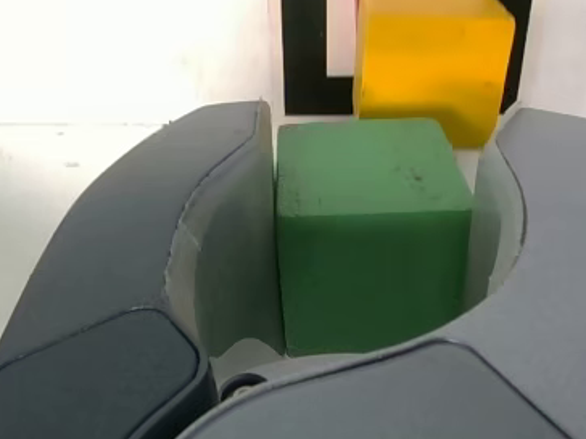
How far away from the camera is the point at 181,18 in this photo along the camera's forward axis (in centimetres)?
25.0

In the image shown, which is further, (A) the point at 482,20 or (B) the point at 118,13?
(B) the point at 118,13

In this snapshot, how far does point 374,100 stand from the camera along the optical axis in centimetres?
17.0

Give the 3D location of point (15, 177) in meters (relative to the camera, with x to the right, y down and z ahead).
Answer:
(-0.134, -0.020, 0.296)

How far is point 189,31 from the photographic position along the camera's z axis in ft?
0.83

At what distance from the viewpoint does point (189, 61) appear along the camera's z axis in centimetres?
26.1

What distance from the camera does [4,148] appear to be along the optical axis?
288mm

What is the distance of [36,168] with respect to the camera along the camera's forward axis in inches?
11.53

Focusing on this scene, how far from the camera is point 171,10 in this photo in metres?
0.25

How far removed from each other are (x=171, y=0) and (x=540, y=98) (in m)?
0.16

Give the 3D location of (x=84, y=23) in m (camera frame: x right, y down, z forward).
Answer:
(-0.087, -0.082, 0.253)

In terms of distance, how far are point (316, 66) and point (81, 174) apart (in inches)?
4.86

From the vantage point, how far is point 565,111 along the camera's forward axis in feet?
0.87

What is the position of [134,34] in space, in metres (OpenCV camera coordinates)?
(-0.066, -0.077, 0.255)

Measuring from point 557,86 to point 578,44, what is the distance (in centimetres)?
1.8

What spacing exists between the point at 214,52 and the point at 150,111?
0.04m

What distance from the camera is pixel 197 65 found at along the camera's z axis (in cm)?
26.1

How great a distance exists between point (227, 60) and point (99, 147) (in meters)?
0.07

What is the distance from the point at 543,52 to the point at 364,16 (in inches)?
4.55
